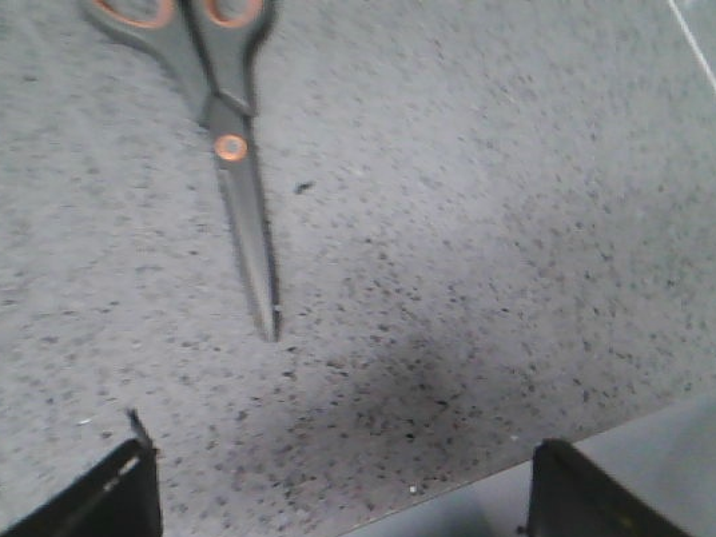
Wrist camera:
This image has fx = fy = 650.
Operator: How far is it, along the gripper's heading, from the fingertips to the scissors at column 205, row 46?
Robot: 20.1 cm.
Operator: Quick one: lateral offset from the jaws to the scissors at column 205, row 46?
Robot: Left: 6.0 cm.
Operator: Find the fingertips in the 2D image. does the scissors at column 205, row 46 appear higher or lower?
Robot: Higher.
